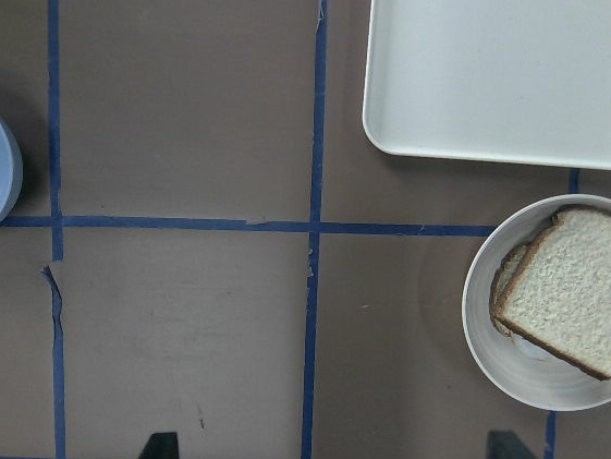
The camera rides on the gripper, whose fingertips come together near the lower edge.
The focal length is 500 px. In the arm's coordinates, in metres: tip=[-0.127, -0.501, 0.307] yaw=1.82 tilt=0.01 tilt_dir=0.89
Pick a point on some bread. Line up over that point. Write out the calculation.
Bread: pixel (567, 297)
Going straight down, the gripper lands at: (299, 283)
Offset right in the picture ≈ 0.237 m
Offset up in the picture ≈ -0.009 m
Picture right, in the arm's axes = (cos(yaw), sin(yaw)) = (cos(1.82), sin(1.82)) = (-0.247, 0.969)
Picture up, in the arm's axes = (-sin(yaw), cos(yaw)) = (-0.969, -0.247)
Move = offset right × picture right + offset up × picture up = 0.237 × (-0.247, 0.969) + (-0.009) × (-0.969, -0.247) = (-0.050, 0.232) m
New position = tip + move = (-0.127, -0.501) + (-0.050, 0.232) = (-0.177, -0.269) m
Distance to move = √((-0.050)² + 0.232²) = 0.237 m
Lined up before moving (within 0.02 m)? 0.237 ≥ 0.02, so no
